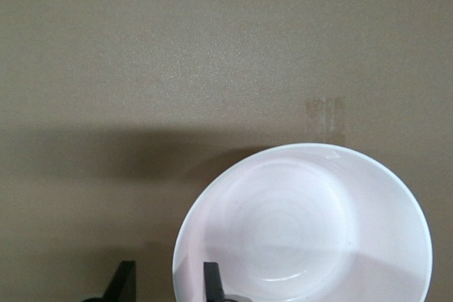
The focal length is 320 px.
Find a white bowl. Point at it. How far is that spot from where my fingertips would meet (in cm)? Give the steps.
Where the fingertips would meet: pixel (168, 280), depth: about 16.4 cm
White bowl: pixel (311, 229), depth: about 18.8 cm
Ahead = object depth - fingertip depth = 18.8 - 16.4 = 2.4 cm
Right of the fingertips: about 8.2 cm
Down from the fingertips: about -2.1 cm
Distance = sqrt(ahead^2 + right^2 + down^2) = sqrt(2.4^2 + 8.2^2 + (-2.1)^2) = 8.8 cm
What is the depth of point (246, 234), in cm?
18.8
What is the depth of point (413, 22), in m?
0.174
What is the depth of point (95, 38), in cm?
17.6
